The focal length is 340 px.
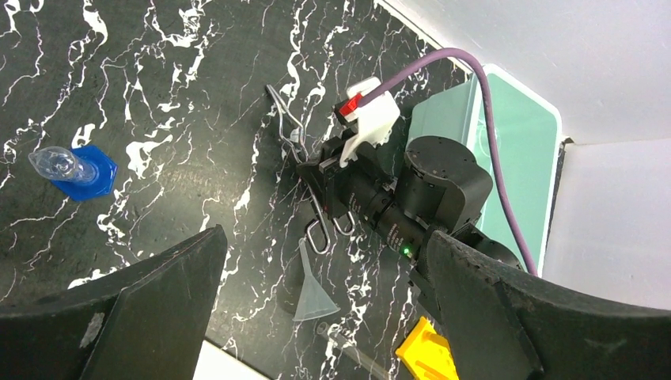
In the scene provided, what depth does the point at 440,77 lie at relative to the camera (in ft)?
1.975

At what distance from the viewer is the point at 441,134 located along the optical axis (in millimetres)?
474

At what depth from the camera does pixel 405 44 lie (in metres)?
0.559

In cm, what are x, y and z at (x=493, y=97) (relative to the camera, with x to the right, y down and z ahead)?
(24.8, -14.5, 51.5)

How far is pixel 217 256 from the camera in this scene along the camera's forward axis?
140mm

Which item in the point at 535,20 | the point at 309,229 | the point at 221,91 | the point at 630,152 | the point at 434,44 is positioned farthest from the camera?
the point at 630,152

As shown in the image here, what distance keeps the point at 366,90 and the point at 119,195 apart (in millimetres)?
277

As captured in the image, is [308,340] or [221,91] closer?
[221,91]

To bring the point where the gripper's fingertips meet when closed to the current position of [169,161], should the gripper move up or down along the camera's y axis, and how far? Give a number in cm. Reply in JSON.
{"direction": "up", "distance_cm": 5.3}

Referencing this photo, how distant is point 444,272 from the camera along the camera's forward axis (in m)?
0.126

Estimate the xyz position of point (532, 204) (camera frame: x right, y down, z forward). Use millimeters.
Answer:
(320, 18, 536)

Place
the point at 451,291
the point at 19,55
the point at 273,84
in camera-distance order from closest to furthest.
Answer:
1. the point at 451,291
2. the point at 19,55
3. the point at 273,84

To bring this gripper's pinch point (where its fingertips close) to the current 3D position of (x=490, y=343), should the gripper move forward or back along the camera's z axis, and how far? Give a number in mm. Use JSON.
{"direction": "back", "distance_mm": 59}

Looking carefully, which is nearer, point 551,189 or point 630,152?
point 551,189

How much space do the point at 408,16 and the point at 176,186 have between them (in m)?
0.450

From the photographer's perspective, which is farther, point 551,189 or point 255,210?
point 551,189

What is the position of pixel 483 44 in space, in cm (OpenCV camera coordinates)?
(27.1, -26.2, 59.9)

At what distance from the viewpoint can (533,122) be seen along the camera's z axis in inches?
21.64

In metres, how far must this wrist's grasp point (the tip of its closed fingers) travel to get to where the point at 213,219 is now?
0.293

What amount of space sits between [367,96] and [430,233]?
0.429 feet

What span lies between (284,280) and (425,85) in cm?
39.6

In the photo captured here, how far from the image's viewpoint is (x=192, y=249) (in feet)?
0.378

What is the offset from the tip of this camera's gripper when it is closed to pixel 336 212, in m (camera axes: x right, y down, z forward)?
(0.011, 0.004, 0.239)

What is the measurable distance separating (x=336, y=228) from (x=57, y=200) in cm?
32.5

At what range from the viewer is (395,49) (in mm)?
548

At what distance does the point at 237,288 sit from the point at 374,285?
8.51 inches

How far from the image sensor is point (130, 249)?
1.196 feet
